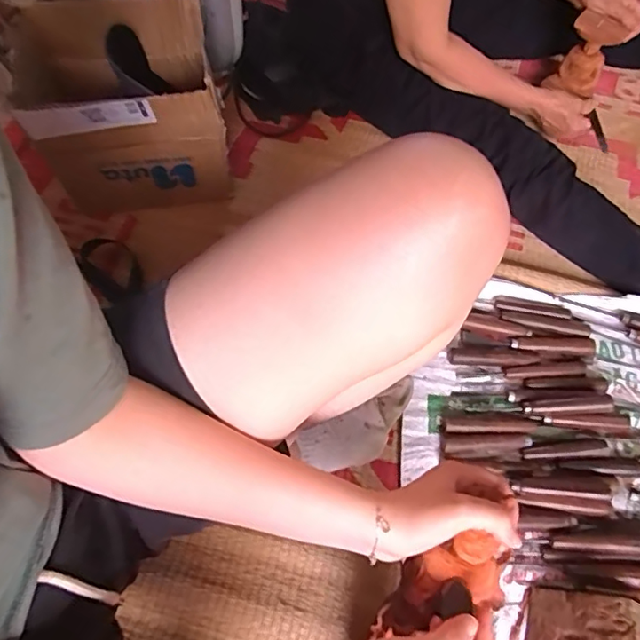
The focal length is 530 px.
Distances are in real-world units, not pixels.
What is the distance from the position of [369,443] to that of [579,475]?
0.25 metres

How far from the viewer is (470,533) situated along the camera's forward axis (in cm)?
39.1

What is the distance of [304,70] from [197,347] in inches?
26.90

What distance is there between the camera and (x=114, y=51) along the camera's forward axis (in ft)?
2.05

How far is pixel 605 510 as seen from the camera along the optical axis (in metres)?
0.61

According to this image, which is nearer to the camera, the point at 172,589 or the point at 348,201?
the point at 348,201

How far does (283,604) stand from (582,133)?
2.741 ft

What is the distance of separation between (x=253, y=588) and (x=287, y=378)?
0.33 meters

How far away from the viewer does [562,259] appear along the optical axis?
78.6cm

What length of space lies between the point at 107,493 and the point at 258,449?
104 mm

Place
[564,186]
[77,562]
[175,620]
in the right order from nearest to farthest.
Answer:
1. [77,562]
2. [175,620]
3. [564,186]

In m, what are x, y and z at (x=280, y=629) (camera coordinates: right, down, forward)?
(-0.037, 0.307, 0.560)

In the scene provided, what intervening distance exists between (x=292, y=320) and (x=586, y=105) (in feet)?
2.55

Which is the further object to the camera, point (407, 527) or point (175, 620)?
point (175, 620)

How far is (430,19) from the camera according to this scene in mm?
691

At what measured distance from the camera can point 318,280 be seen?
0.34 metres

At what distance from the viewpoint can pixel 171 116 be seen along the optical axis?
654 mm

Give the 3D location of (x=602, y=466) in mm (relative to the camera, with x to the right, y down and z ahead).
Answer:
(341, 175, 637)

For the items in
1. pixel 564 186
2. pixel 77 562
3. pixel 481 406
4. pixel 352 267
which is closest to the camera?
pixel 352 267

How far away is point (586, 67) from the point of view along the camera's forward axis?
881mm

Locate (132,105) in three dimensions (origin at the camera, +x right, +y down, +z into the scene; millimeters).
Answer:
(-220, -255, 624)

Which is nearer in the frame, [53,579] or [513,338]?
[53,579]

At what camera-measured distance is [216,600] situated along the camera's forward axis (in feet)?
1.86
